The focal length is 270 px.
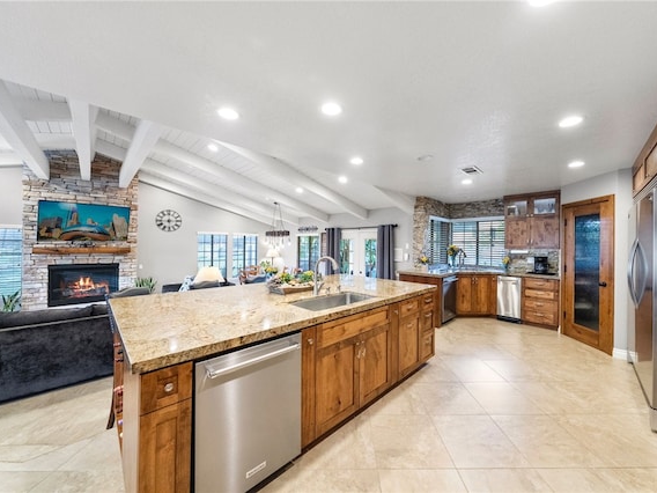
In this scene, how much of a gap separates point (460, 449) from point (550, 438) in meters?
0.71

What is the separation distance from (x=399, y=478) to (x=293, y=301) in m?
1.42

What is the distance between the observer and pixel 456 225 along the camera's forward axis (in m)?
6.17

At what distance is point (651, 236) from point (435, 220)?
12.8ft

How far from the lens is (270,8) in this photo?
47.5 inches

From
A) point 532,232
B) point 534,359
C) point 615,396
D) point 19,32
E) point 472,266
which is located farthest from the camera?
point 472,266

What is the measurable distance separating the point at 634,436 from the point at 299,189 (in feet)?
19.3

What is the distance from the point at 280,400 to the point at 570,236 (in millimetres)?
4770

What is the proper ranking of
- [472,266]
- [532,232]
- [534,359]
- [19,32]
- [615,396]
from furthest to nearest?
[472,266], [532,232], [534,359], [615,396], [19,32]

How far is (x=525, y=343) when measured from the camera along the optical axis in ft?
12.3

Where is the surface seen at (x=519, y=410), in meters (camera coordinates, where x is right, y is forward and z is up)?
(1.66, 2.22, -1.41)

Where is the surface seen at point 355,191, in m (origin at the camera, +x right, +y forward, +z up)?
(0.62, 5.83, 1.20)

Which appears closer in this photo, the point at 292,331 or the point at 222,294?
the point at 292,331

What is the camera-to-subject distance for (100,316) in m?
3.10

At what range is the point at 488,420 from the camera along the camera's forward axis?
6.91 ft

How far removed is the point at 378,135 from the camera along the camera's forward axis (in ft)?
8.58

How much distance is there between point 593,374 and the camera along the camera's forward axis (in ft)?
9.14

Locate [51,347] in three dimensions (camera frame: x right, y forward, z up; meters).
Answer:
(-2.71, 2.84, -1.00)

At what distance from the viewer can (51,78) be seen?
72.2 inches

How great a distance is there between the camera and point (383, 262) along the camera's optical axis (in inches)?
256

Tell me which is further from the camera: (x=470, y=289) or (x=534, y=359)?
(x=470, y=289)

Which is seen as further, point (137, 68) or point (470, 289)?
point (470, 289)

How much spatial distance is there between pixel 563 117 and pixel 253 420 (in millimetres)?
3078
